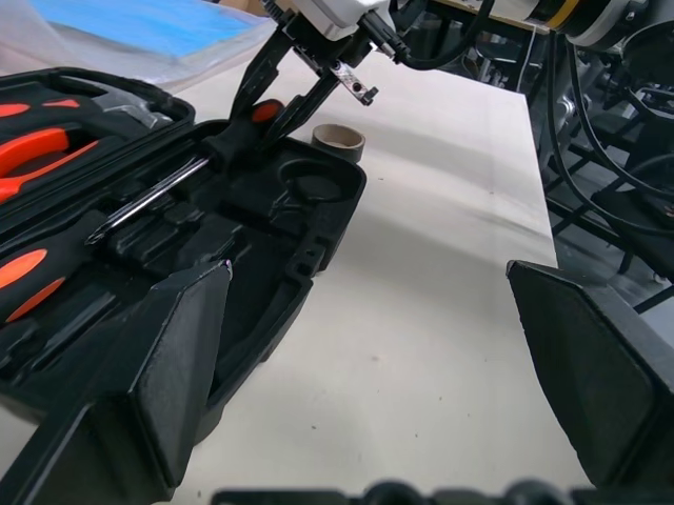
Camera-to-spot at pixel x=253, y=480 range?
Approximately 15.0 centimetres.
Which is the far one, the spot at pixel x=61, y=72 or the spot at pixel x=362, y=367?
The spot at pixel x=61, y=72.
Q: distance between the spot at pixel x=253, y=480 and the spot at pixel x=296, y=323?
Approximately 7.7 centimetres.
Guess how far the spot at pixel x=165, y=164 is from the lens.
Approximately 25.4 centimetres.
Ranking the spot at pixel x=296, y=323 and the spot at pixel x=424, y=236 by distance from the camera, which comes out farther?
The spot at pixel x=424, y=236.
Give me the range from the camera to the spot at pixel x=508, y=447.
Approximately 18.1 centimetres.
